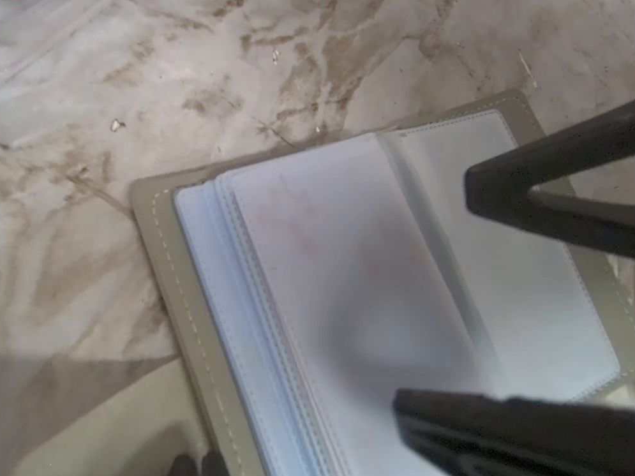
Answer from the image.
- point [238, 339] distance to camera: 104 millimetres.
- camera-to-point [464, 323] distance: 142 millimetres.
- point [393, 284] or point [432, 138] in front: Point [393, 284].
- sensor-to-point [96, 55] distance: 107 millimetres.
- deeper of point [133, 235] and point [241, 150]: Point [241, 150].
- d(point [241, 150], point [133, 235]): 43 millimetres.
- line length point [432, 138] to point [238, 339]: 95 millimetres.
